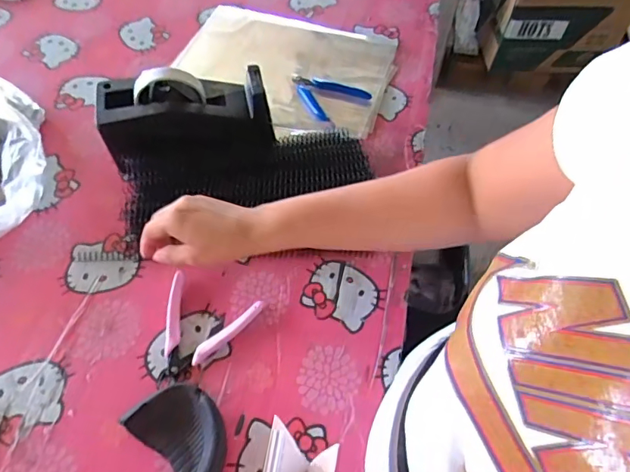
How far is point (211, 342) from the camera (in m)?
0.495
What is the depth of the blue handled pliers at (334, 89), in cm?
70.5
